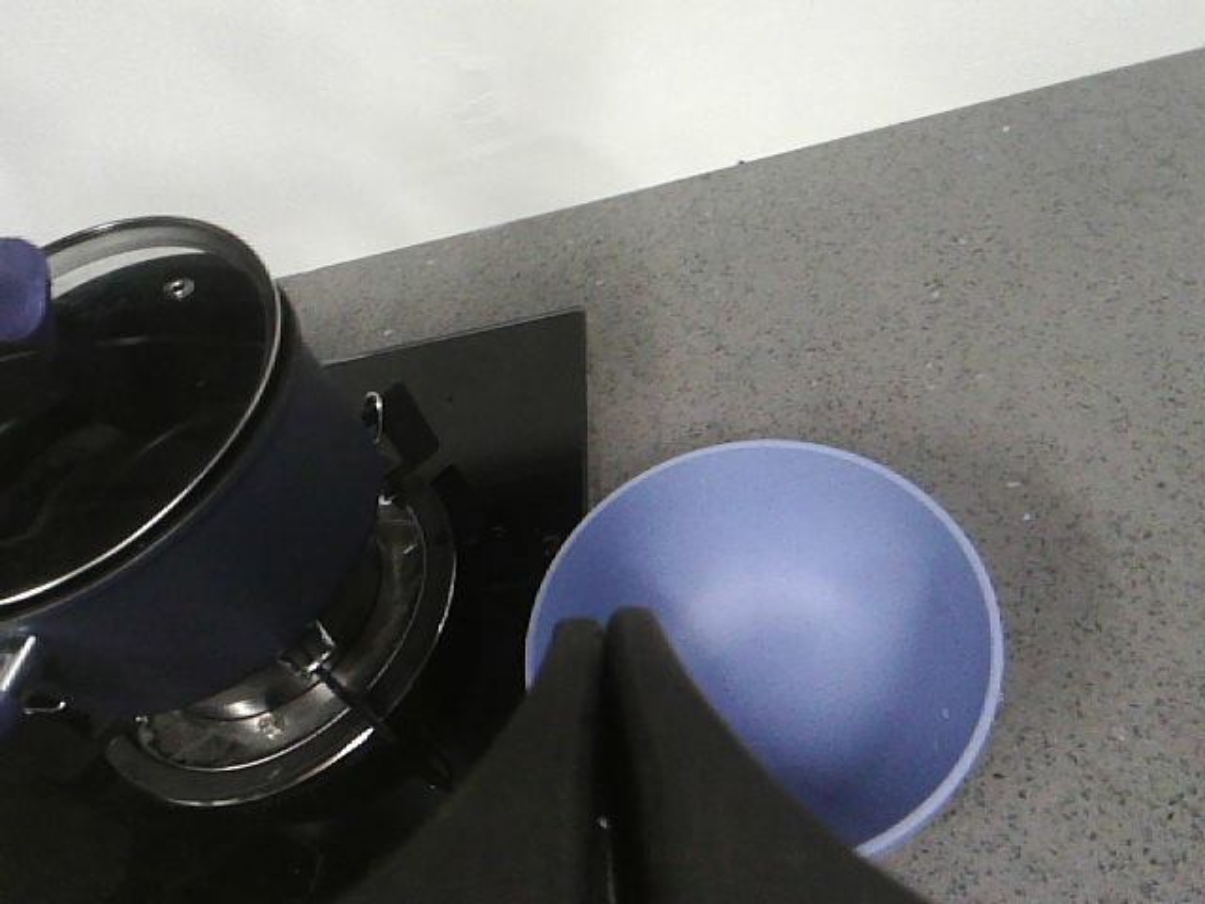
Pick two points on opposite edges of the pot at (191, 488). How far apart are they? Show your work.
Real size ≈ 18.9 cm
Edge pixels: (192, 221), (192, 701)
Size in the image = 701 - 221 = 480 px
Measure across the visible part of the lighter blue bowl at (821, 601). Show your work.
Real size ≈ 14.8 cm
Edge pixels: (590, 514), (990, 720)
Size in the image = √((990 - 590)² + (720 - 514)²) = 450 px
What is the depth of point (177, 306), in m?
0.362
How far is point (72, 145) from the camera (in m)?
0.539
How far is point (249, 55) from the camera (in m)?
0.509
